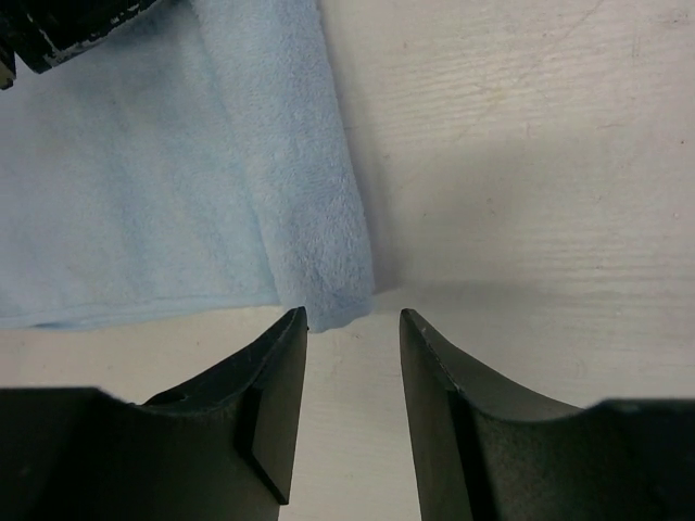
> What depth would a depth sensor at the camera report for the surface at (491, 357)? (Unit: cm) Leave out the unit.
18.7
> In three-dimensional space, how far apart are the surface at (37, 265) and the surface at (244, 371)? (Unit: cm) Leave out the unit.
22.2
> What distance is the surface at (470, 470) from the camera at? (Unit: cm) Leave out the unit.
6.0
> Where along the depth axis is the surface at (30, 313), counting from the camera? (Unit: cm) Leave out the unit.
25.2
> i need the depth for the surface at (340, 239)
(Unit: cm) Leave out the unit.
16.9
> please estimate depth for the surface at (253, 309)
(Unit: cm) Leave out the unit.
21.6
